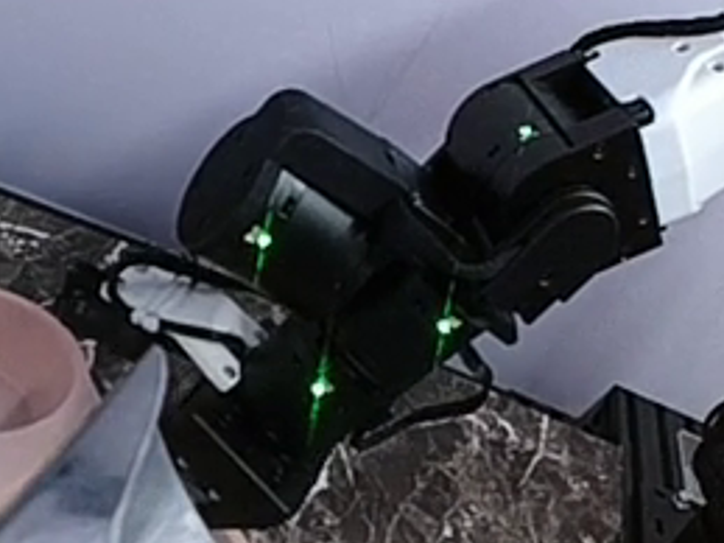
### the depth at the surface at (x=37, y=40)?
72.0 cm

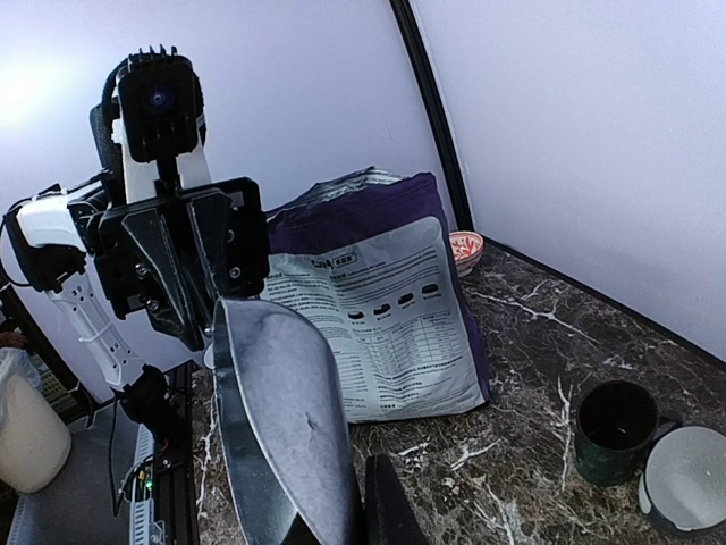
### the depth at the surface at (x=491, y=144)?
70.2 cm

